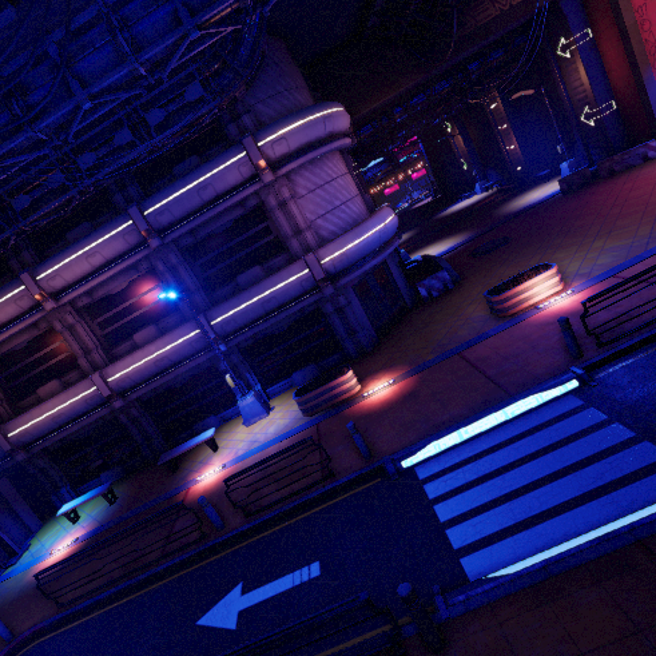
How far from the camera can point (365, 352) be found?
701 inches

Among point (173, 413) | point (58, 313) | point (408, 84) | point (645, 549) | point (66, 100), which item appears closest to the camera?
point (645, 549)

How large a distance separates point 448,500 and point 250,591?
4.54 metres

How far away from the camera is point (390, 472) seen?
399 inches

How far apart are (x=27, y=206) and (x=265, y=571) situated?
12.6m

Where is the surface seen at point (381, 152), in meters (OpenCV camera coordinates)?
(3.30, -11.23, 28.06)

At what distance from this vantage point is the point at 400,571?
7.65m

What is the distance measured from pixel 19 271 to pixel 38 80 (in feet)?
33.4

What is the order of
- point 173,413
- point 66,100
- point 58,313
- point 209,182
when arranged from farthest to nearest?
point 173,413 > point 58,313 > point 209,182 > point 66,100

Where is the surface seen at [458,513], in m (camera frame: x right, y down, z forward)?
(2.42, 3.50, 8.25)

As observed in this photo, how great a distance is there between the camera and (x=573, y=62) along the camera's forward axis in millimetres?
24701

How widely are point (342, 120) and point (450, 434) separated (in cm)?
1280

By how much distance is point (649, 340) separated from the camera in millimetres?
10215

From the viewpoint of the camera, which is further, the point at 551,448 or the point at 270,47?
the point at 270,47

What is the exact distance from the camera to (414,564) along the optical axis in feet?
25.1

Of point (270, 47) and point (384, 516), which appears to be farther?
point (270, 47)

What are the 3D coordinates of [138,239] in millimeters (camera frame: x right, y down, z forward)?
(-7173, -3307, 15549)

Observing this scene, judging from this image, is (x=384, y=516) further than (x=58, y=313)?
No

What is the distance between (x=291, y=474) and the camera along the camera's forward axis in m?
11.9

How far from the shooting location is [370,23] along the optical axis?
2082 cm

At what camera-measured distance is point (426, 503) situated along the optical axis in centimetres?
886

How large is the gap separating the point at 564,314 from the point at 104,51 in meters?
13.1

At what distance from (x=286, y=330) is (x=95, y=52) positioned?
11631 millimetres
